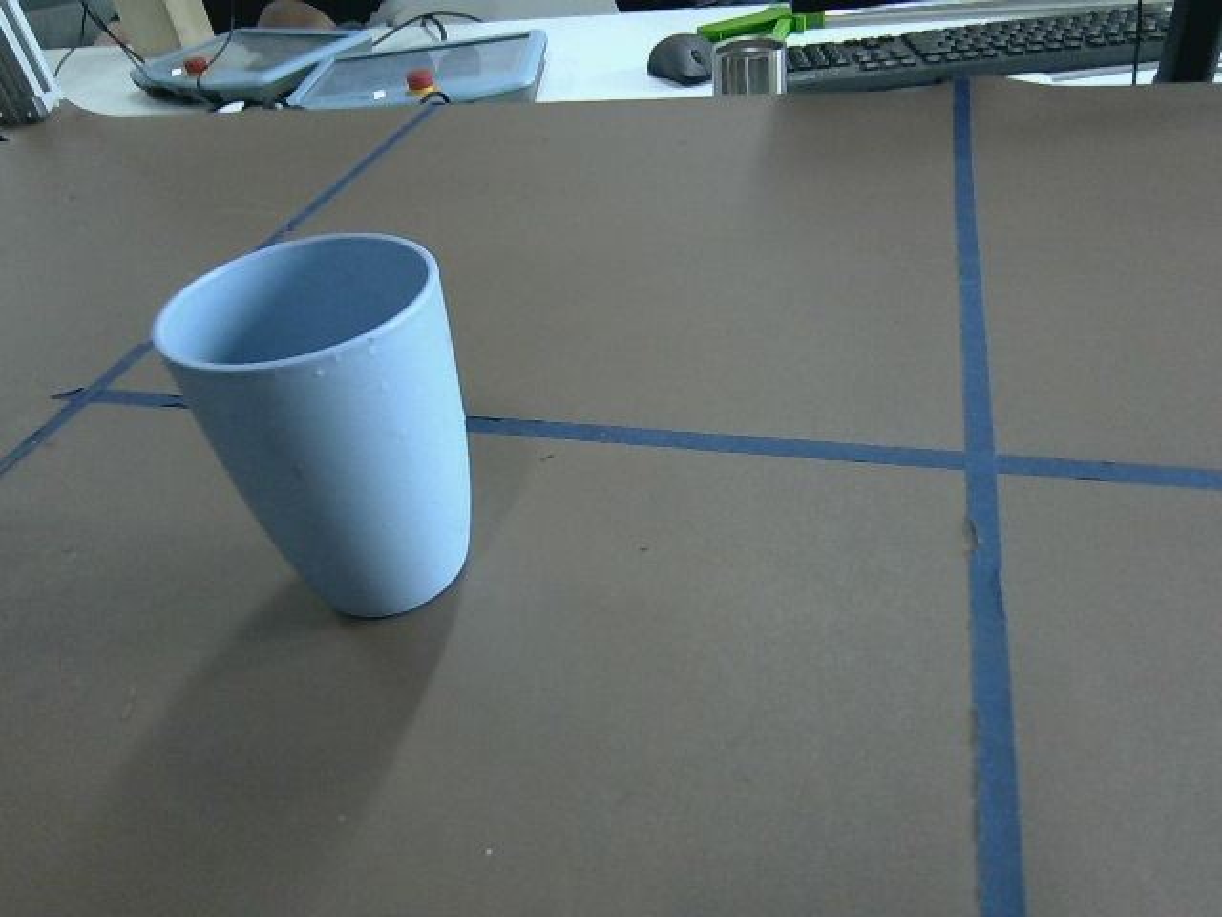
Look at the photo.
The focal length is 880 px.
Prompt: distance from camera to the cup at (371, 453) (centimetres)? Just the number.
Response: 24.0

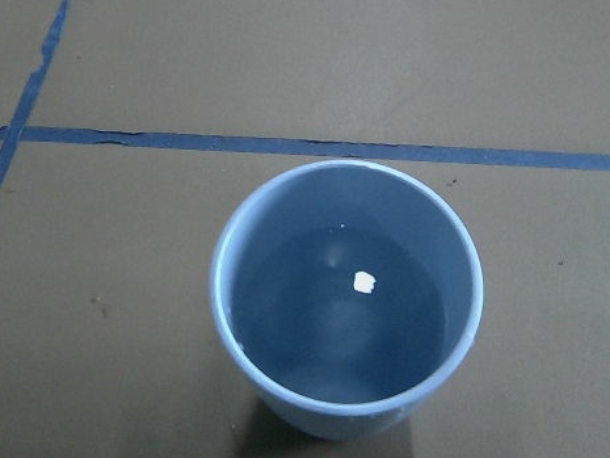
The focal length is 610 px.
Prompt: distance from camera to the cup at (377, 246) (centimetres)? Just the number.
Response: 22.3

